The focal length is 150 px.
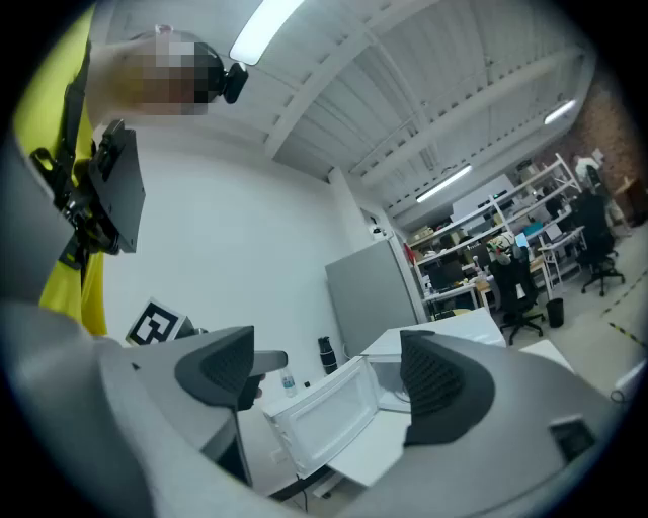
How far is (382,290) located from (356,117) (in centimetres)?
184.6

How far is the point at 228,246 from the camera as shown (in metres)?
0.830

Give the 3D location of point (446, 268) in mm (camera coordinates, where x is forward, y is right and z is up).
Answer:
(2374, 2224, -225)

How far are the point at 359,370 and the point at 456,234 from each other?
356.1cm

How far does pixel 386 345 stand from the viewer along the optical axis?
495 mm

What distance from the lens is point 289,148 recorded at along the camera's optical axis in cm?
157.8

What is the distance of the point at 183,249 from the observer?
25.45 inches

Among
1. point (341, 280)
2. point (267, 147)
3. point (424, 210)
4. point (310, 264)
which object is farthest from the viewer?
point (424, 210)

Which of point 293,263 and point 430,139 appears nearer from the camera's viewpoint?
point 293,263

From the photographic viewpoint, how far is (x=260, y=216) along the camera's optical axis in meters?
1.074

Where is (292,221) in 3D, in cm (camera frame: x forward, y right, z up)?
(127.4, -28.2, 30.4)

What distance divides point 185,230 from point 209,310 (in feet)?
1.551

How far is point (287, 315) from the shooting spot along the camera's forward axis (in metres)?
0.895

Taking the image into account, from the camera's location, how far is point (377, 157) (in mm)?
2011

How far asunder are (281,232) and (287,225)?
0.317ft

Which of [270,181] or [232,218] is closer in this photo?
[232,218]

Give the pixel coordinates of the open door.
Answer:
[324,409]

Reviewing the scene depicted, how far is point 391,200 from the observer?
10.874 feet
